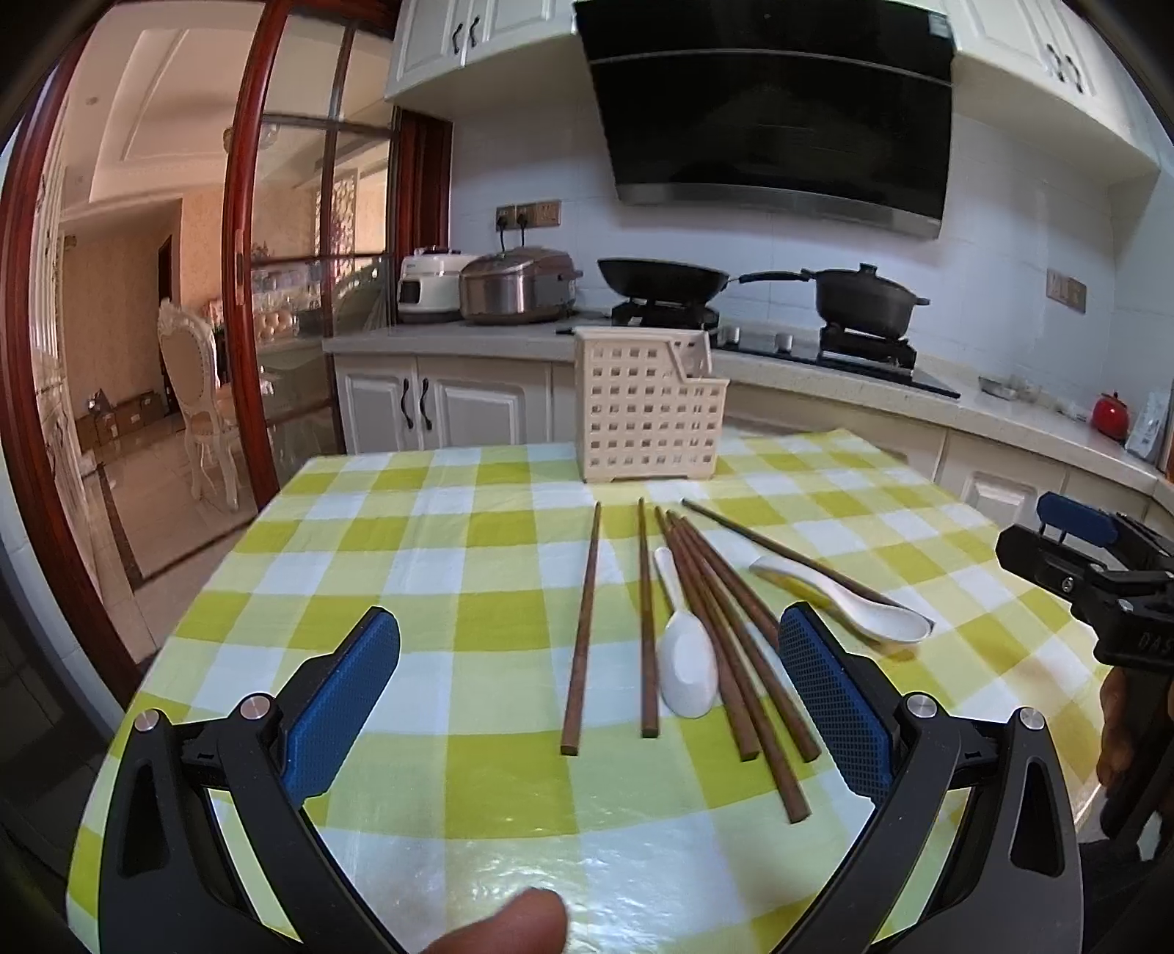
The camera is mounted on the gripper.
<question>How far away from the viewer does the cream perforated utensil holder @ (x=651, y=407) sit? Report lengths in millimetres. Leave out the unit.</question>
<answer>431</answer>
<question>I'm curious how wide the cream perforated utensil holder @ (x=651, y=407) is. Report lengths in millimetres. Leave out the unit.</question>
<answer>149</answer>
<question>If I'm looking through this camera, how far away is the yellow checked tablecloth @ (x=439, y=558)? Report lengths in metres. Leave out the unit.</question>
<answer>0.326</answer>
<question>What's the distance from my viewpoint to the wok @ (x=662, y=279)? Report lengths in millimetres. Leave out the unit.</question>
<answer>868</answer>
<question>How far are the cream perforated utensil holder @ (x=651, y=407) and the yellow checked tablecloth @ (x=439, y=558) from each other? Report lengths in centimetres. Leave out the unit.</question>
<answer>24.0</answer>
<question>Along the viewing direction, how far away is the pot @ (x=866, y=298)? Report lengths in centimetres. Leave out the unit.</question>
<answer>71.2</answer>
